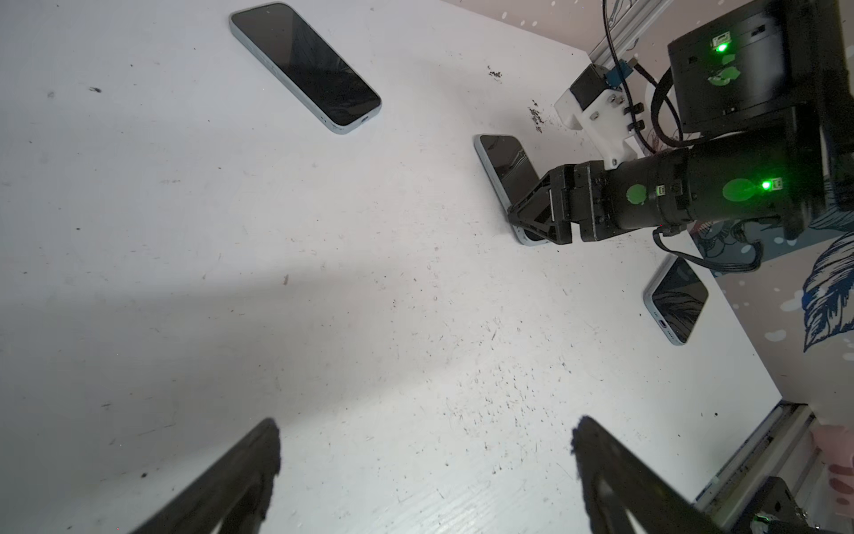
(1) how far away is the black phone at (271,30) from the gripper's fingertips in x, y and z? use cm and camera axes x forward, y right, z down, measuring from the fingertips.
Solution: (20.6, -15.3, -26.6)
